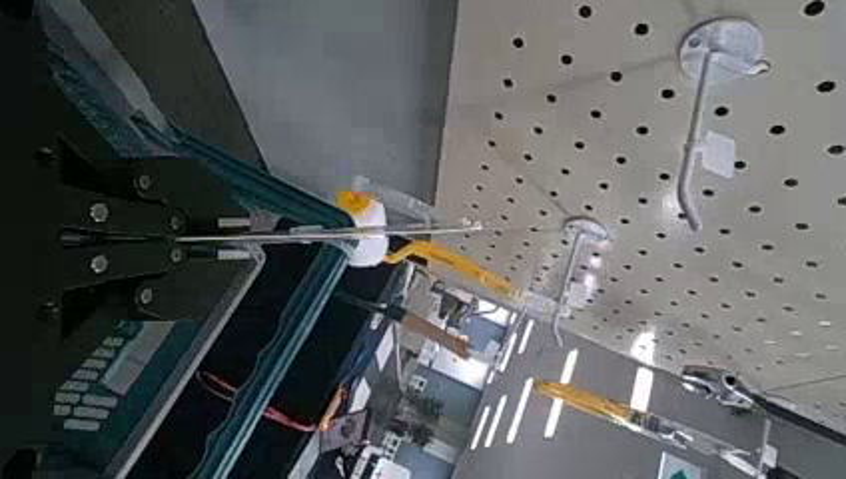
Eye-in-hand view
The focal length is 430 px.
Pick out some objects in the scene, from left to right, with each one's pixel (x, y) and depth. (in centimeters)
- red cable: [204, 378], 149.2 cm
- yellow handled tool: [427, 250], 34.7 cm
- white pegboard: [557, 110], 27.4 cm
- white metal hook: [583, 228], 35.6 cm
- yellow handled tool: [593, 404], 44.7 cm
- white metal hook: [721, 50], 20.4 cm

